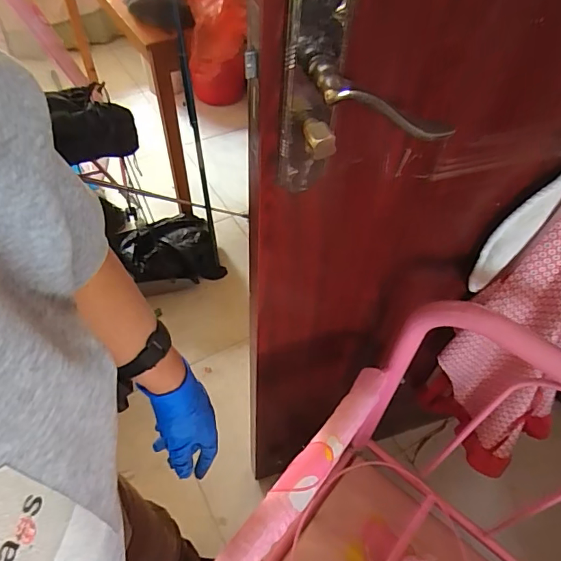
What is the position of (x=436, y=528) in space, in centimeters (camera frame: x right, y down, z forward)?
(27.0, 42.7, 81.0)

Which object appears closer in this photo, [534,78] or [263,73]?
[263,73]

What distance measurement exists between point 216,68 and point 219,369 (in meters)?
0.808

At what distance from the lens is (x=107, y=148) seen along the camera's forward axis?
3.647 ft

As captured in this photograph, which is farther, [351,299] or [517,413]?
[517,413]

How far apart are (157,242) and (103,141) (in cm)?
37.9

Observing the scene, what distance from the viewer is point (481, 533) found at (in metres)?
0.808

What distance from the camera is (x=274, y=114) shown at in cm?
35.6

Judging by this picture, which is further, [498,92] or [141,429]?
[141,429]

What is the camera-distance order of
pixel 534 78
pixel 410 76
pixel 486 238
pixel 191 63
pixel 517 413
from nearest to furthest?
pixel 410 76 → pixel 534 78 → pixel 486 238 → pixel 517 413 → pixel 191 63

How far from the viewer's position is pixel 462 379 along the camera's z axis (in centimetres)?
80.7

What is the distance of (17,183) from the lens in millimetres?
182

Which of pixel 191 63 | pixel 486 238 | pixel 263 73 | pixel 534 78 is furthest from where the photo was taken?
pixel 191 63

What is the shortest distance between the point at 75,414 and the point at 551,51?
0.463m

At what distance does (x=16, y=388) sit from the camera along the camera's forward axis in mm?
170

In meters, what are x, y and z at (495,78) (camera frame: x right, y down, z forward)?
(0.192, -0.181, 0.405)

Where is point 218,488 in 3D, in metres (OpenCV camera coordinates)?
(-0.151, 0.504, 1.128)

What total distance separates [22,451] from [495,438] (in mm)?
775

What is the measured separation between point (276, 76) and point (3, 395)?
274 mm

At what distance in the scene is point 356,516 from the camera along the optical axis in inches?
32.91

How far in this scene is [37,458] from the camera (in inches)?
7.10

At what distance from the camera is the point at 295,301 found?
613 mm

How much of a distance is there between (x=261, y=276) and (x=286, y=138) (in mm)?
214
